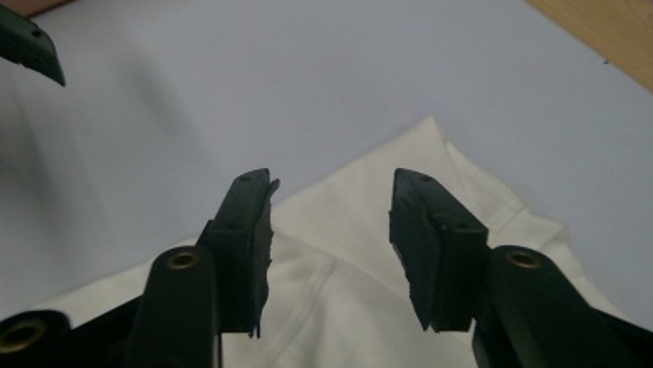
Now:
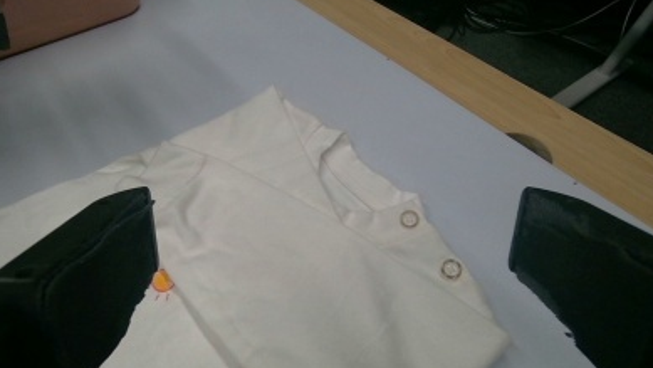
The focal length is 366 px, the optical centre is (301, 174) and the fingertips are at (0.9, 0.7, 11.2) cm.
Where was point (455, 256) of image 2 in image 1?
out of view
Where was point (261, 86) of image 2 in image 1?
[410, 115]
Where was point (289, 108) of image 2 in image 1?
[458, 160]
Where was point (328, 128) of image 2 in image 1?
[535, 215]
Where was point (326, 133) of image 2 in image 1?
[534, 224]
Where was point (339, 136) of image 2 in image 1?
[558, 232]
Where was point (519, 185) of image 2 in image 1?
out of view
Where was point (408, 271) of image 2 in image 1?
out of view
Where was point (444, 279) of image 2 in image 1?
out of view
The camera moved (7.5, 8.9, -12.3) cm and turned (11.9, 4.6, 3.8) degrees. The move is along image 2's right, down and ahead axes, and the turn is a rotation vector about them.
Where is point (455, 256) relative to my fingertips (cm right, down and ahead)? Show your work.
Match in image 1: out of view, so can't triangulate
Depth ~ 22.7 cm
Right of the camera = (x - centre x) * depth / focal length = (455 - 301) * 22.7 / 366 = 9.6 cm
Down from the camera = (y - centre y) * depth / focal length = (256 - 174) * 22.7 / 366 = 5.1 cm
Offset = (right, down, depth) - fingertips = (9.6, 5.1, 22.7) - (0.9, 0.7, 11.2) = (8.7, 4.4, 11.5) cm
If I closed now, would that point be between the fingertips? no
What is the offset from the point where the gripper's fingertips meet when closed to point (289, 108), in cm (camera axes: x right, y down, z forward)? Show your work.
Match in image 1: (458, 160)
Lens distortion: small
With the camera's turn undone = (458, 160) rotated by (-11.9, -4.6, -3.8) degrees = (427, 227)
Disparity in x = 427 - 289 = 138 px
Pixels from centre = 427 - 301 = 126 px
Depth = (focal length * move right - pixels from centre * move ahead) / disparity = (366 * 7.5 - 126 * (-12.3)) / 138 = (2745 - (-1549.8)) / 138 = 4294.8 / 138 = 31.1 cm
Right of the camera = (x - centre x) * depth / focal length = (289 - 301) * 31.1 / 366 = -1.0 cm
Down from the camera = (y - centre y) * depth / focal length = (108 - 174) * 31.1 / 366 = -5.6 cm
Offset = (right, down, depth) - fingertips = (-1.0, -5.6, 31.1) - (0.9, 0.7, 11.2) = (-1.9, -6.3, 19.9) cm
If I closed now, would that point be between the fingertips? no
